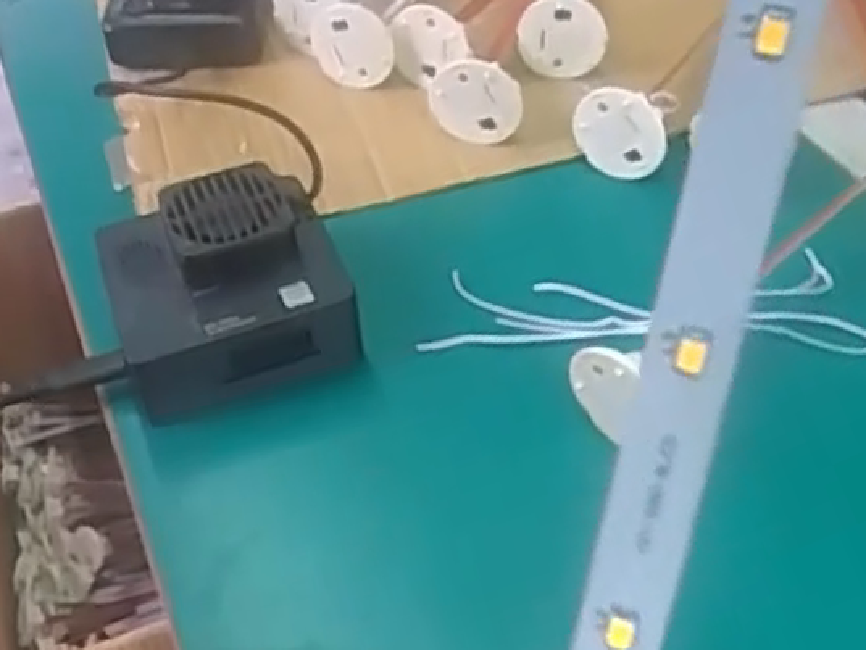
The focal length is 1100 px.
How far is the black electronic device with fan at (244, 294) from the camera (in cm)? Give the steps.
Endpoints: (117, 333), (344, 265)
True span ≈ 8.1 cm
Apparent span = sqrt((344 - 117)^2 + (333 - 265)^2) = 237 px
Distance = focal length * true span / apparent span = 1100 * 8.1 / 237 = 37.6 cm
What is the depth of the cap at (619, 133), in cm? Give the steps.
Endpoints: (573, 133), (666, 133)
True span ≈ 3.7 cm
Apparent span = 666 - 573 = 93 px
Distance = focal length * true span / apparent span = 1100 * 3.7 / 93 = 43.8 cm
